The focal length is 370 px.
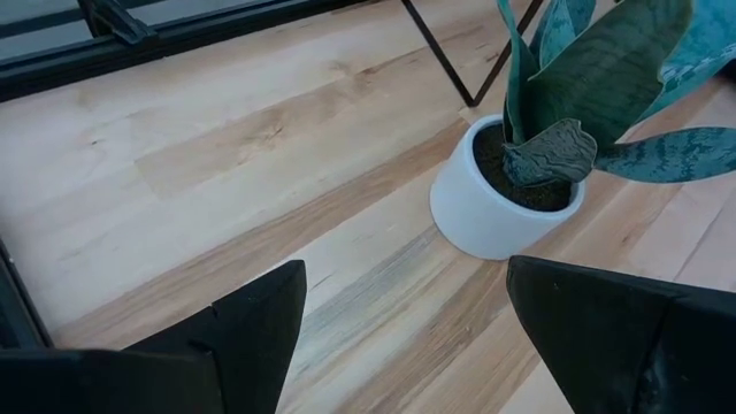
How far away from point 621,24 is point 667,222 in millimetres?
356

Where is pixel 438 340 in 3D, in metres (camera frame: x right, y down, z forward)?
(0.048, 0.093, 0.263)

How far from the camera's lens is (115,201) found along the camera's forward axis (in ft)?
0.849

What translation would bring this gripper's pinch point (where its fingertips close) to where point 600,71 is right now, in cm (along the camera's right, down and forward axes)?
(7.8, -7.2, 3.2)

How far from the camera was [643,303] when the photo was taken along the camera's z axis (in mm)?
62

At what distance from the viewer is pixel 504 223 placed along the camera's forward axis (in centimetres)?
25.7

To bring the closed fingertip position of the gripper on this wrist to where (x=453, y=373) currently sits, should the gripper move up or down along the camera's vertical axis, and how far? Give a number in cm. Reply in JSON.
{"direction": "down", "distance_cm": 9.3}

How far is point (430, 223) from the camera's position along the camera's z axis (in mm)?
309

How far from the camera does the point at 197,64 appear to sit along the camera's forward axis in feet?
1.090

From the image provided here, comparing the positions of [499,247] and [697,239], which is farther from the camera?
[697,239]

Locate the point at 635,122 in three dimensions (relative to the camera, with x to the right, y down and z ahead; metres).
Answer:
(0.118, -0.039, 0.165)

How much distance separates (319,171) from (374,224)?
0.064 metres

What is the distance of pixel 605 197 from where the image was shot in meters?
0.376

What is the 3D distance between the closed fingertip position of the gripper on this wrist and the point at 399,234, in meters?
0.188

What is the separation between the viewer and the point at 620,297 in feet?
0.216

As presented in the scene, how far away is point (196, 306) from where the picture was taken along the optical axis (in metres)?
0.239

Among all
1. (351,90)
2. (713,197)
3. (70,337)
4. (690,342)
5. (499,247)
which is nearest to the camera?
(690,342)

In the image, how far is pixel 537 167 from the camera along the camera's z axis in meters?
0.225

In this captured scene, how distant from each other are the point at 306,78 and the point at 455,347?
269 mm

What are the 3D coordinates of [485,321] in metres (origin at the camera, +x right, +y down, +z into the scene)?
(0.086, 0.084, 0.278)

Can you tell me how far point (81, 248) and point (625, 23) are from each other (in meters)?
0.307

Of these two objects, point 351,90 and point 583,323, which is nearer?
point 583,323

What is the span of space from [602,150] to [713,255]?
0.961 feet

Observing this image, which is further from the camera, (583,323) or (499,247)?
(499,247)

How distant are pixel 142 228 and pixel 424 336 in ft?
0.689

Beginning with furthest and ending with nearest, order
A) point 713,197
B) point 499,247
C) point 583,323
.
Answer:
1. point 713,197
2. point 499,247
3. point 583,323

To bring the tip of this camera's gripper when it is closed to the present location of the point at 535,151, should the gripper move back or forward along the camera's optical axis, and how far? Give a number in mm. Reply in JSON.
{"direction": "forward", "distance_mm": 98}
